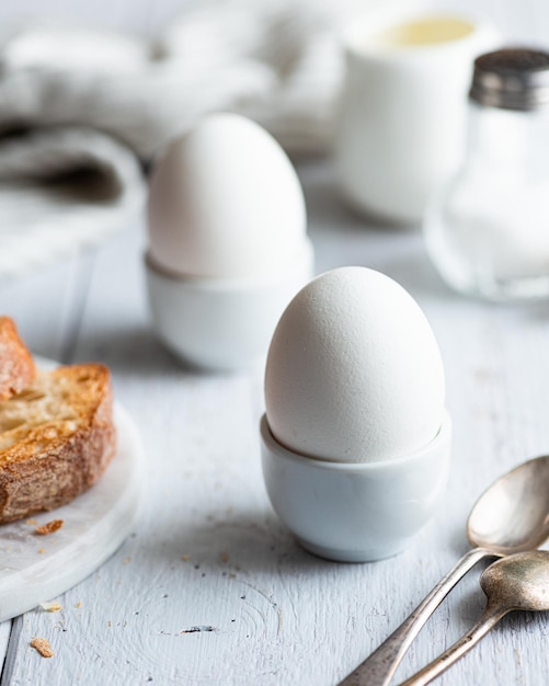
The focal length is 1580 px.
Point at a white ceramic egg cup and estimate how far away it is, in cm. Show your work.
Position in the image: (355, 498)
Edge pixels: (270, 498), (443, 493)
Size in the image = sqrt((443 - 270)**2 + (498 - 493)**2) = 173 px
Actual size ~ 4.3 cm
Distance from the camera = focal length * actual size / size in the image = 1580 * 4.3 / 173 = 39.3 cm
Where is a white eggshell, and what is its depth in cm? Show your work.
Position in the image: (353, 370)
Edge pixels: (346, 267), (359, 460)
Size in the image = sqrt((359 - 346)**2 + (460 - 267)**2) = 193 px
Actual size ~ 4.7 cm
Distance from the camera = focal length * actual size / size in the image = 1580 * 4.7 / 193 = 38.5 cm
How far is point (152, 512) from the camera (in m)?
0.44
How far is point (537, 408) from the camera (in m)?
0.48
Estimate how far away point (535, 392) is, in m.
0.49
